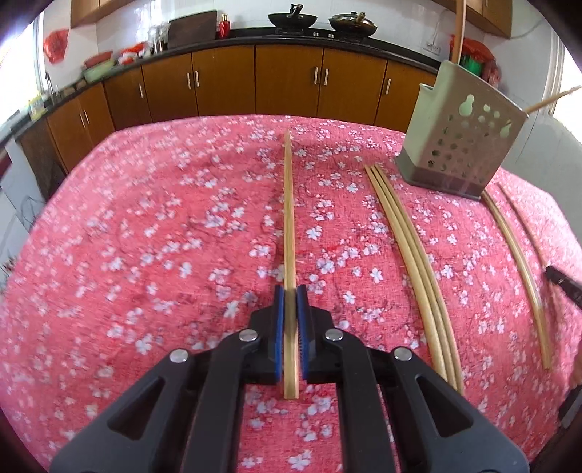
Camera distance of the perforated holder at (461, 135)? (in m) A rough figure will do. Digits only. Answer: 0.15
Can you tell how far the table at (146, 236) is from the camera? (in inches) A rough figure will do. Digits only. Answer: 6
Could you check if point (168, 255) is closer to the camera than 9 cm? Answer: no
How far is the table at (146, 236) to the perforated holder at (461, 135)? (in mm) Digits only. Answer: 294
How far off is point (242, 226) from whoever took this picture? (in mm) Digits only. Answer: 158
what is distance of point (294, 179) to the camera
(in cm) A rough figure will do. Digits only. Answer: 20
